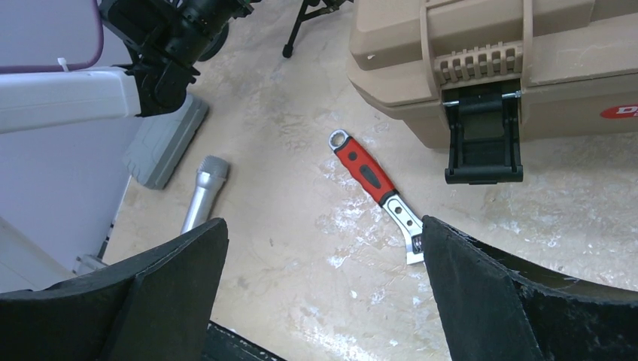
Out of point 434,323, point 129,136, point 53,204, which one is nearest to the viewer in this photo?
point 434,323

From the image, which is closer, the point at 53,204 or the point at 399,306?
the point at 399,306

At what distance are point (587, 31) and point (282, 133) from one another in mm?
413

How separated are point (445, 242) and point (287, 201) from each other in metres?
0.384

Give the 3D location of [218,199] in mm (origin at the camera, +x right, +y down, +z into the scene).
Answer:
(-184, 25, 564)

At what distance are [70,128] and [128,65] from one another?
381mm

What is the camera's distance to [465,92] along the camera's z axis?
233mm

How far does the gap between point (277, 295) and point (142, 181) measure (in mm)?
359

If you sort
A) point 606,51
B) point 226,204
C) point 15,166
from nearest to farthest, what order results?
point 606,51, point 226,204, point 15,166

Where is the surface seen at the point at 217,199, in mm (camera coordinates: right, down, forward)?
(-187, 25, 567)

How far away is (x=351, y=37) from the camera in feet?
0.778

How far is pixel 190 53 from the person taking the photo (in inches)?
16.76

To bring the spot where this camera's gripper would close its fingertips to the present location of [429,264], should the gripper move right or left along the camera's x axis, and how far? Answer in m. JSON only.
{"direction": "right", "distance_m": 0.047}

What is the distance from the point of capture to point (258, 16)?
0.646 m

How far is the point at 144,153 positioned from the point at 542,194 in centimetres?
65.5

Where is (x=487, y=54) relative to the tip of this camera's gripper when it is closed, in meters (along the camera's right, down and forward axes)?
(0.102, -0.106, 0.050)

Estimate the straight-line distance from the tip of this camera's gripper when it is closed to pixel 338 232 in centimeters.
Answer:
29.1

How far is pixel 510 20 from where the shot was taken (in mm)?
184

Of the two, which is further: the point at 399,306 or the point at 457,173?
the point at 399,306

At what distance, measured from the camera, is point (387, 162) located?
0.428 meters

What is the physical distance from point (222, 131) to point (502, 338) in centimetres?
59.0

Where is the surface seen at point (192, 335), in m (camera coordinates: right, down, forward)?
(-0.044, 0.050, 0.108)

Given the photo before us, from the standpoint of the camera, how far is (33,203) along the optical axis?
635 millimetres

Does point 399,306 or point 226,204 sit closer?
point 399,306

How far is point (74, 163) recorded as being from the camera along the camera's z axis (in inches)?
26.82

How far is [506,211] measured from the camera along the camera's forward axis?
346 millimetres

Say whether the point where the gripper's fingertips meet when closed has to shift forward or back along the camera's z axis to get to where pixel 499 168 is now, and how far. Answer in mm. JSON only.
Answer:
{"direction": "forward", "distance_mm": 76}
